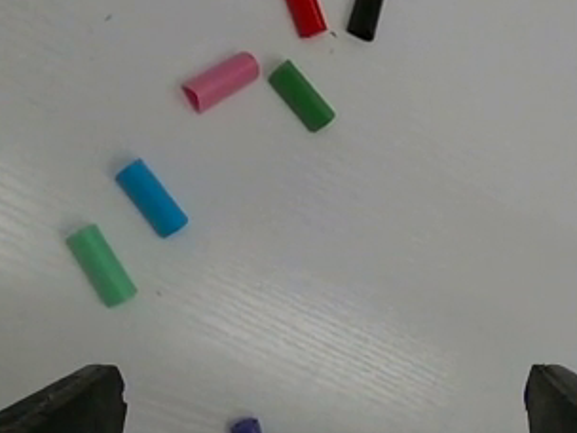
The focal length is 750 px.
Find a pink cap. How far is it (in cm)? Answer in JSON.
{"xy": [236, 73], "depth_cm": 29.3}
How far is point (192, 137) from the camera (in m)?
0.293
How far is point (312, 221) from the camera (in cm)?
31.9
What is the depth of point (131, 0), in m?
0.281
